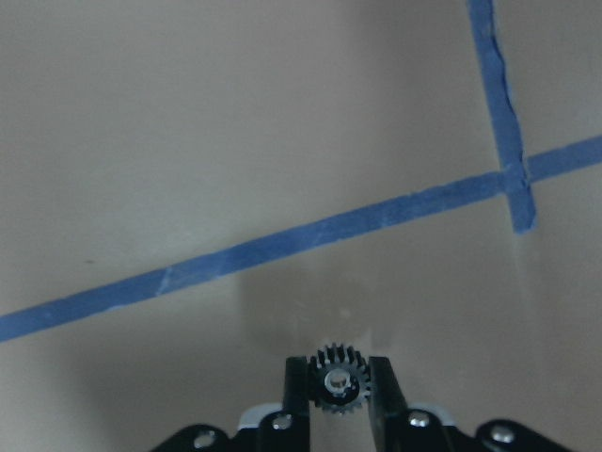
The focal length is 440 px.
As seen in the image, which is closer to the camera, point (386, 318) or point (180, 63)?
point (180, 63)

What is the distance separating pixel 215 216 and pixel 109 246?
0.138 ft

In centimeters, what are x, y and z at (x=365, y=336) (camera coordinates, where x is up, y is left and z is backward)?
(-4.4, -2.5, -17.5)

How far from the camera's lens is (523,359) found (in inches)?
7.05

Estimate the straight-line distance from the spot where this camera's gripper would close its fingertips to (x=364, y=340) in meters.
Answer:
0.023

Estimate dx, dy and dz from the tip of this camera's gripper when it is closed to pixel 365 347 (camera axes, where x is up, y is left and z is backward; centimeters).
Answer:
(0.9, -1.3, -1.6)

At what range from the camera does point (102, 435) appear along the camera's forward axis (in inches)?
7.07

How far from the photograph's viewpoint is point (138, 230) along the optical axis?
0.164 metres

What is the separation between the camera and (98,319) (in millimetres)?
170

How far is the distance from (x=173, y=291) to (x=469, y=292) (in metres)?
0.116

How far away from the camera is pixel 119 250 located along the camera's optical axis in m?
0.166

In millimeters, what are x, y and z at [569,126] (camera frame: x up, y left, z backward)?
(38, -99, -162)

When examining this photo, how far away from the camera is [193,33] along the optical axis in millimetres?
152

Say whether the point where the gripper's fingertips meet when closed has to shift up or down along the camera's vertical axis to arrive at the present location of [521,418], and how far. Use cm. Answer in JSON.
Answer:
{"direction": "down", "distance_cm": 2.3}

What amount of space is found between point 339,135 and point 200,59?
0.056m

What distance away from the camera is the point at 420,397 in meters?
0.181

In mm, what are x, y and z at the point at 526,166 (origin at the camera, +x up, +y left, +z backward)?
(23, -84, -165)

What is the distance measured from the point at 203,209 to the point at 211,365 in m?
0.063

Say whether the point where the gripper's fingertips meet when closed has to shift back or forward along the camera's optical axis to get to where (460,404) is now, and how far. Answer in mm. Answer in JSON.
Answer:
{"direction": "forward", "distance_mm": 22}

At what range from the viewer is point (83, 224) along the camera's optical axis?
163 mm

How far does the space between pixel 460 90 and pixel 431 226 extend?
51mm

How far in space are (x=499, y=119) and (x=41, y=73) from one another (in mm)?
165

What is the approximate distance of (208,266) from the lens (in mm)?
168
